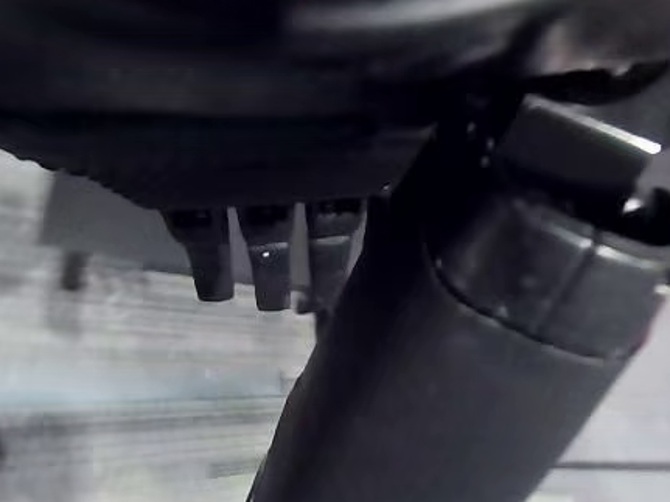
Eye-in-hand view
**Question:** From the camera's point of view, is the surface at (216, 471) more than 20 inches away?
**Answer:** Yep.

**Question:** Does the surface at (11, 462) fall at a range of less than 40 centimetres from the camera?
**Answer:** Nope.

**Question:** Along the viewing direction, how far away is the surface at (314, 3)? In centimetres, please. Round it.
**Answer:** About 5 centimetres.

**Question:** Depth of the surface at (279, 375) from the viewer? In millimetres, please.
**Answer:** About 791 millimetres.

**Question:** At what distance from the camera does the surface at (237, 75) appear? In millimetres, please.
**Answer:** About 54 millimetres.

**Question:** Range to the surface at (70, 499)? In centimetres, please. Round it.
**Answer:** About 56 centimetres.

